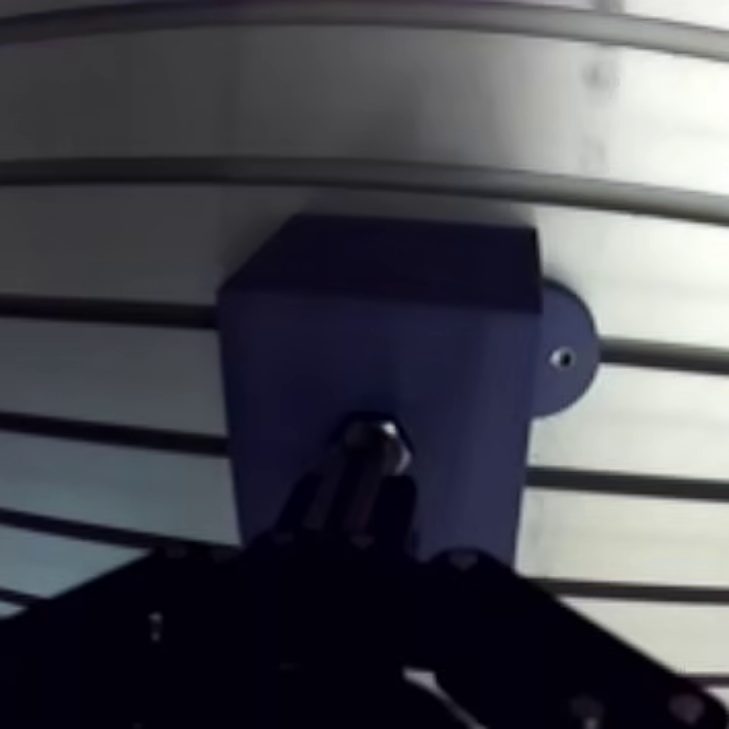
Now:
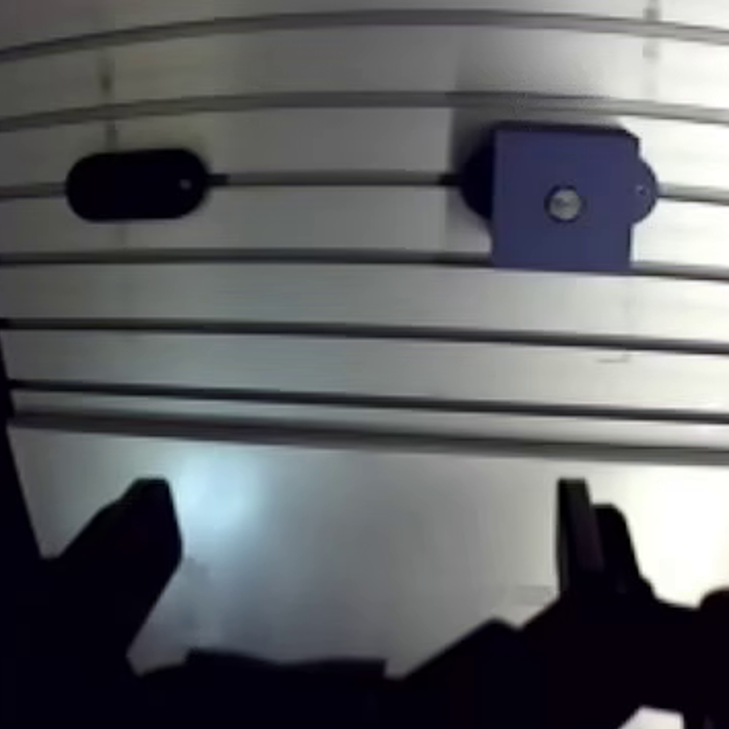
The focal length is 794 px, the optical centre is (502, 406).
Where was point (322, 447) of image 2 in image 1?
hidden
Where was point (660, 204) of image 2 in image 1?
[600, 376]
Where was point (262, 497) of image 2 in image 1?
hidden
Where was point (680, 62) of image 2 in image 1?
[657, 99]
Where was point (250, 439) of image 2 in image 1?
hidden
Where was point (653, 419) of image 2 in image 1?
hidden
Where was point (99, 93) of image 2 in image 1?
out of view
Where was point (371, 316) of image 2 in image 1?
[126, 517]
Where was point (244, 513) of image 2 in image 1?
hidden
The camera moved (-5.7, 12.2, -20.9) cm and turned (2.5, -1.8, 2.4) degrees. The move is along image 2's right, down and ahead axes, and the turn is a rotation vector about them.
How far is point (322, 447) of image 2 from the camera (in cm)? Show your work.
In image 1: hidden, so can't triangulate
Depth by eye ≈ 53.1 cm
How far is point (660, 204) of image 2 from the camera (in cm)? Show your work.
In image 1: (600, 376)
Lens distortion: too large to triangulate
Depth by eye ≈ 46.6 cm
